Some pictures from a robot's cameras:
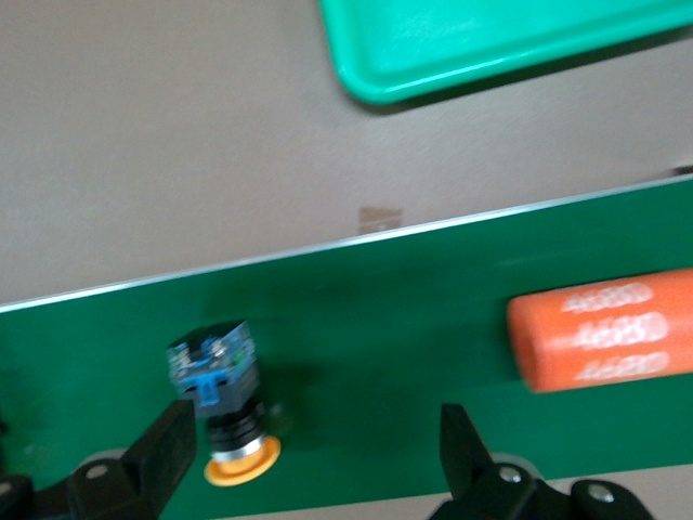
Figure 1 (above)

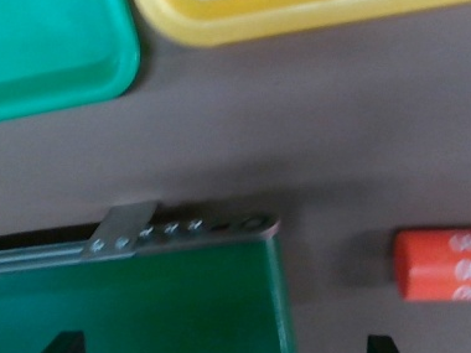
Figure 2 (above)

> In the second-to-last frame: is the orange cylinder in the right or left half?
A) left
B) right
B
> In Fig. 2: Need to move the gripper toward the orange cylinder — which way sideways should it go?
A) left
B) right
B
